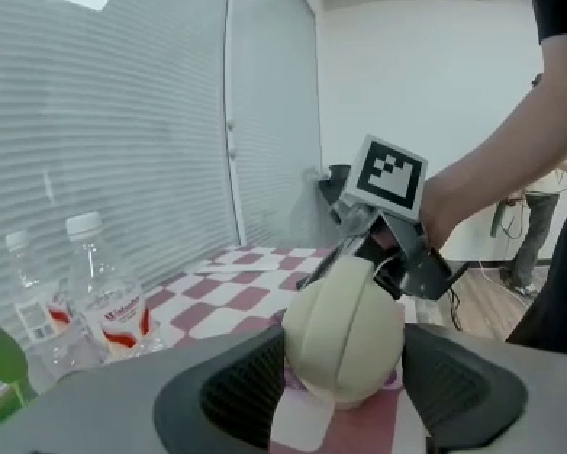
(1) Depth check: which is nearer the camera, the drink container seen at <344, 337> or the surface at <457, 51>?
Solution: The drink container seen at <344, 337>
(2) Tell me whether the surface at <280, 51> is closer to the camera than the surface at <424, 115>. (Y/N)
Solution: Y
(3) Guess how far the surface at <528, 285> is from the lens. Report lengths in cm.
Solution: 107.0 centimetres
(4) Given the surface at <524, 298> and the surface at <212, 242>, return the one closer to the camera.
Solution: The surface at <212, 242>
